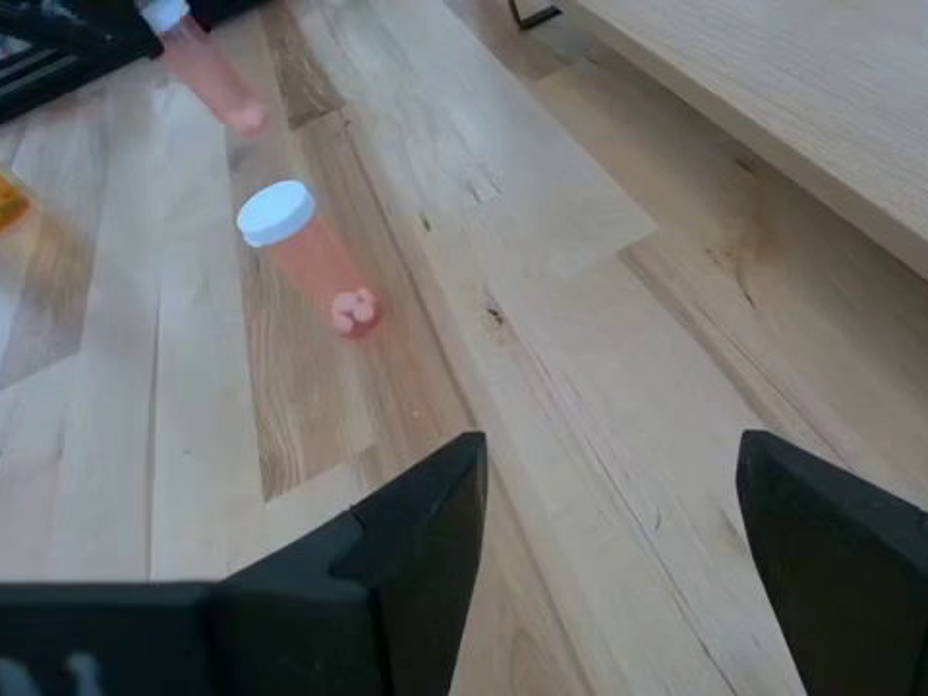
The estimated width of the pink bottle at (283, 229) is 2.4 centimeters.
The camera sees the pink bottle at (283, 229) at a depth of 21.6 centimeters.
